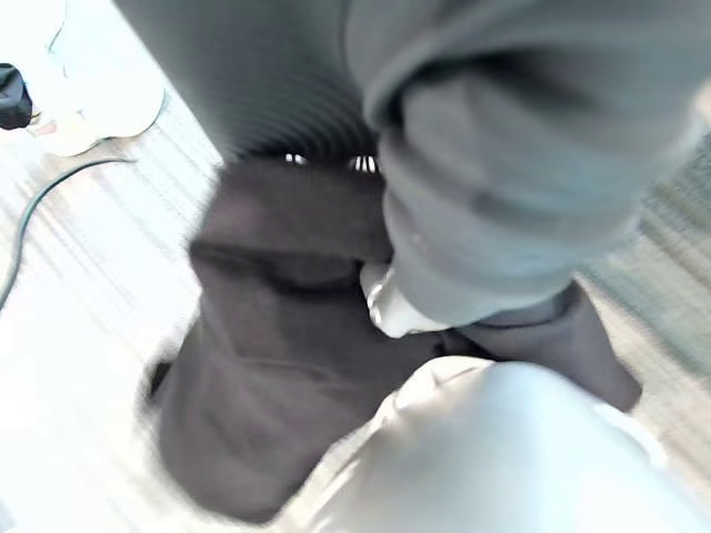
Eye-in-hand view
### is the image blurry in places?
yes, parts are blurred

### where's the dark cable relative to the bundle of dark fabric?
The cable lies on the pale surface to the left of the dark fabric.

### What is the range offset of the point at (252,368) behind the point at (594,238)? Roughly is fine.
About 7 centimeters.

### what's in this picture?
A blurry, overexposed view of dark brownish-grey fabric on a pale streaked surface, with a grey sleeve-like shape over it, a large white rounded shape at the bottom and a dark cable at the left.

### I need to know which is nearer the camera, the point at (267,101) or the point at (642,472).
The point at (267,101).

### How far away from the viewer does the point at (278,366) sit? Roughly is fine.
About 13 centimeters.

